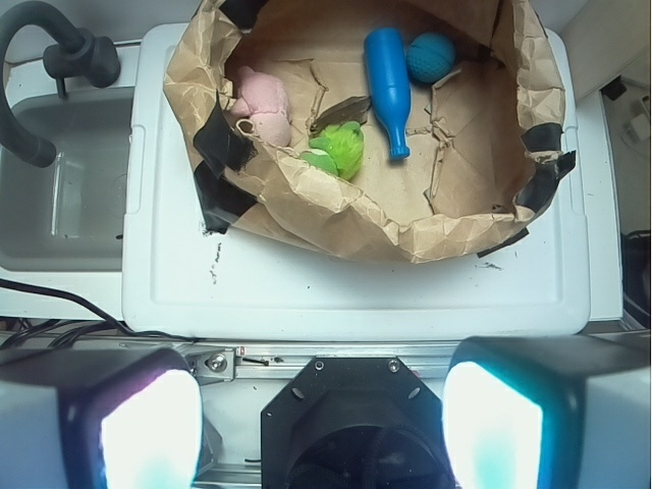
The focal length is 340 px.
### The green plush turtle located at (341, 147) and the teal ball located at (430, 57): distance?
10.8 cm

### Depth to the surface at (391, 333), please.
28.1 cm

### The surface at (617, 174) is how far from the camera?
28.8 cm

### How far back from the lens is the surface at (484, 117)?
29.0 cm

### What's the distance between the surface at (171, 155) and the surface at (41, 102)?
16.8 cm

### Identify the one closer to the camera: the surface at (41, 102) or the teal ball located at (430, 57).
The teal ball located at (430, 57)

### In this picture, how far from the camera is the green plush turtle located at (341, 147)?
25.8 cm

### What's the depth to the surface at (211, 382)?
28.4 cm

